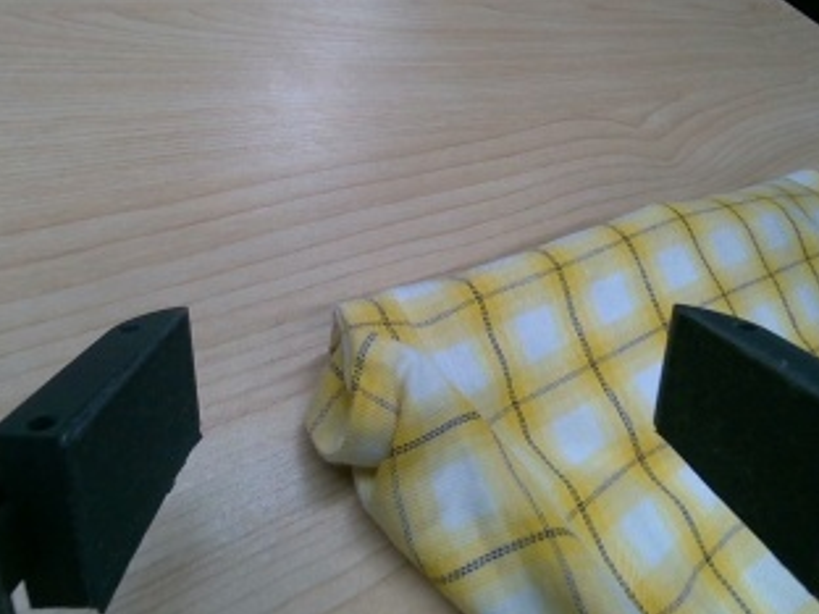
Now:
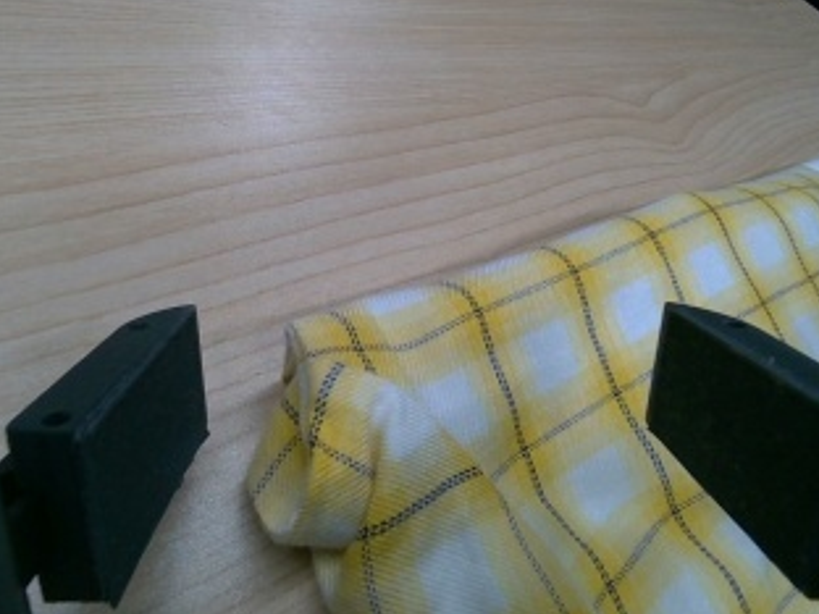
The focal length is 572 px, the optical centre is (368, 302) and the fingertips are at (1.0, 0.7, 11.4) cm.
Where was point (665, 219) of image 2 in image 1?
[638, 225]
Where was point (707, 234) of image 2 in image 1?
[675, 238]
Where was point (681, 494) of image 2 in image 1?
[646, 445]
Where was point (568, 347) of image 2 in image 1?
[552, 327]
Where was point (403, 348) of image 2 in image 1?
[421, 325]
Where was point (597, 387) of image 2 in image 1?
[576, 358]
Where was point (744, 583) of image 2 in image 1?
[695, 514]
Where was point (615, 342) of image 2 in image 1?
[592, 324]
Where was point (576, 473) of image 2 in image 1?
[557, 424]
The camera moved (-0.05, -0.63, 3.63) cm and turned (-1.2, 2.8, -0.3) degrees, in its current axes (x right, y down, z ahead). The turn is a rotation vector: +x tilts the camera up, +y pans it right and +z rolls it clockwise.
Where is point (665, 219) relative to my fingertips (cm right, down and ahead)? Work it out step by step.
In image 1: (638, 225)
Lens distortion: small
With the camera's turn undone = (638, 225) rotated by (1.2, -2.8, 0.3) degrees = (606, 216)
Parallax in x = 606 - 665 = -59 px
Pixels from centre = 606 - 368 = 238 px
Depth = (focal length * move right - pixels from centre * move ahead) / parallax = (572 * (-0.05) - 238 * 3.63) / (-59) = (-28.6 - 863.94) / (-59) = -892.54 / (-59) = 15.1 cm
Right of the camera = (x - centre x) * depth / focal length = (665 - 368) * 15.1 / 572 = 7.8 cm
Down from the camera = (y - centre y) * depth / focal length = (219 - 302) * 15.1 / 572 = -2.2 cm
Offset = (right, down, depth) - fingertips = (7.8, -2.2, 15.1) - (1.0, 0.7, 11.4) = (6.8, -2.9, 3.7) cm
Between the fingers? no
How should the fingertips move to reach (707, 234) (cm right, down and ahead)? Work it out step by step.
In image 1: (675, 238)
Lens distortion: small
With the camera's turn undone = (675, 238) rotated by (1.2, -2.8, 0.3) degrees = (641, 229)
Parallax in x = 641 - 707 = -66 px
Pixels from centre = 641 - 368 = 273 px
Depth = (focal length * move right - pixels from centre * move ahead) / parallax = (572 * (-0.05) - 273 * 3.63) / (-66) = (-28.6 - 990.99) / (-66) = -1019.59 / (-66) = 15.4 cm
Right of the camera = (x - centre x) * depth / focal length = (707 - 368) * 15.4 / 572 = 9.1 cm
Down from the camera = (y - centre y) * depth / focal length = (234 - 302) * 15.4 / 572 = -1.8 cm
Offset = (right, down, depth) - fingertips = (9.1, -1.8, 15.4) - (1.0, 0.7, 11.4) = (8.1, -2.5, 4.0) cm
Between the fingers? no
